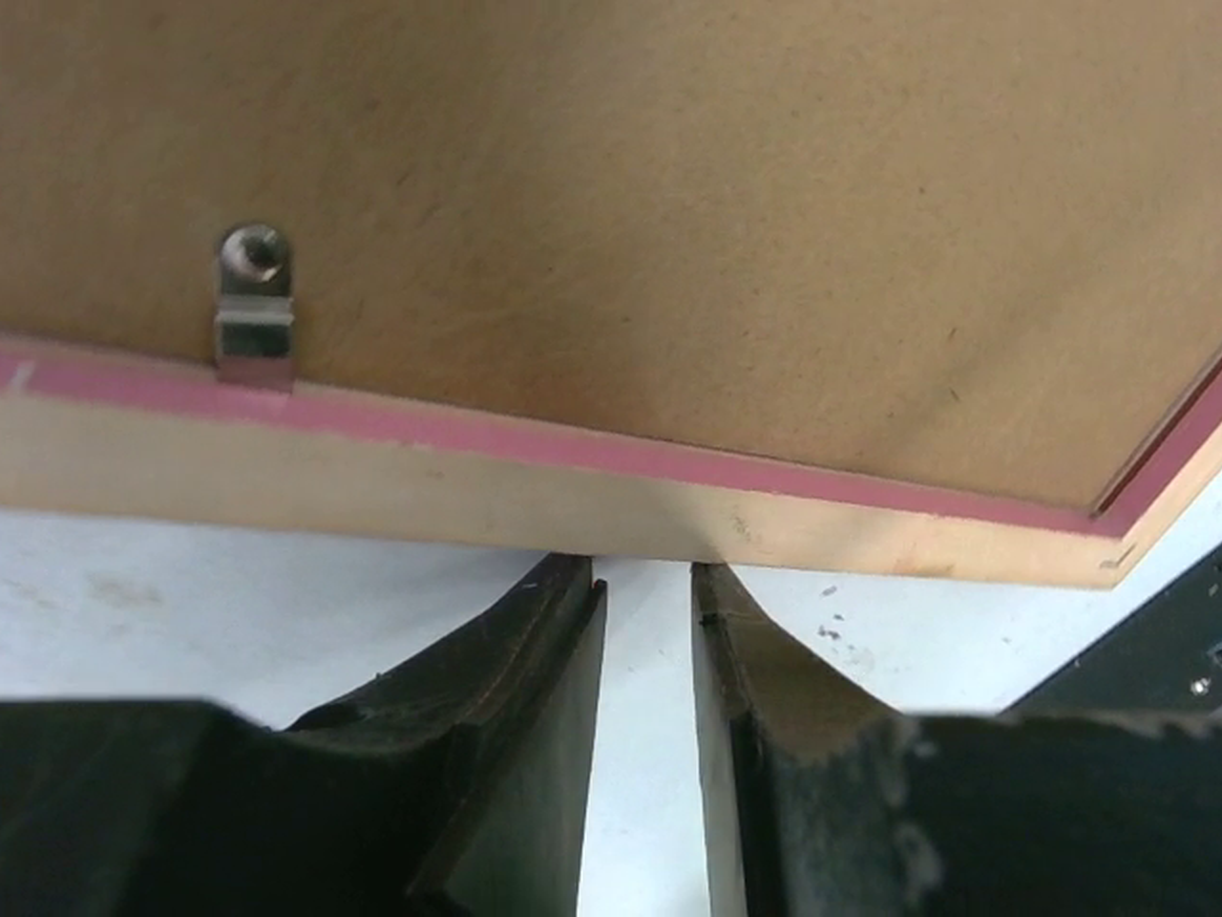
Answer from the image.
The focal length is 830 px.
how long is the small metal clip seen at 254,253
Use centimeters. No need to be exact. Tell me briefly.
Probably 2 cm.
